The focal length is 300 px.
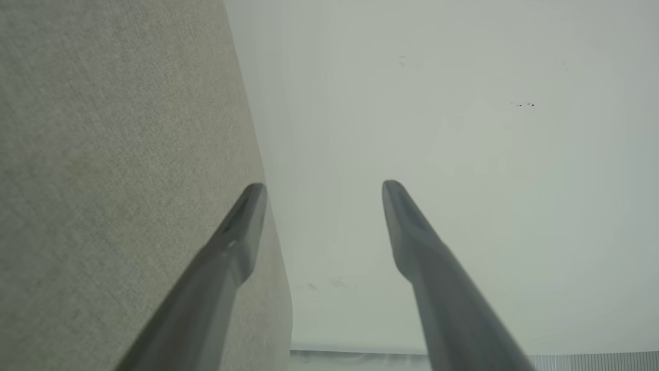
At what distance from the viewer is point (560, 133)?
62.3 cm

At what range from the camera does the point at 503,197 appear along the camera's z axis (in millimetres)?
736

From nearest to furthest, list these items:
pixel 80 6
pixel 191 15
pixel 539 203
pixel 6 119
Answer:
1. pixel 6 119
2. pixel 80 6
3. pixel 191 15
4. pixel 539 203

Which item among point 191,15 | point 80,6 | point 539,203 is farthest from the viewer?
point 539,203

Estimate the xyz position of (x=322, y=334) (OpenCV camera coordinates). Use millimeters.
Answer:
(-27, 574, 1169)

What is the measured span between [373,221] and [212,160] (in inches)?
22.84

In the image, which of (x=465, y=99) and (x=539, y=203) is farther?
(x=539, y=203)

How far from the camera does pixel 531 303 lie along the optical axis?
949mm

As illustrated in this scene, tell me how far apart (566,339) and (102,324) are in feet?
4.406

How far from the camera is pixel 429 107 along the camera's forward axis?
0.597m

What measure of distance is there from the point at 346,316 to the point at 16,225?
1.083m

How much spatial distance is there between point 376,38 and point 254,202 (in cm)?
50.8

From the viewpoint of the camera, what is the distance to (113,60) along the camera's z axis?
161 millimetres

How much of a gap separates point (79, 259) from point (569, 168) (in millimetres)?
877

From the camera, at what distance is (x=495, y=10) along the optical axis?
482mm

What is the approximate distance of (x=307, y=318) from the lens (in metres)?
1.106

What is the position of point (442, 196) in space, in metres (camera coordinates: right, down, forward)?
(0.283, 0.028, 0.741)

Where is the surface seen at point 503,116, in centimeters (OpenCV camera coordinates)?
(36.5, -14.5, 60.4)

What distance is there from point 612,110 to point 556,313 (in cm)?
68.3

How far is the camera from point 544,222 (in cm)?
78.3

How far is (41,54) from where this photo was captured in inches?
4.83

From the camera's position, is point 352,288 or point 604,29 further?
point 352,288

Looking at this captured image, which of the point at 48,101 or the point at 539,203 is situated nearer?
the point at 48,101
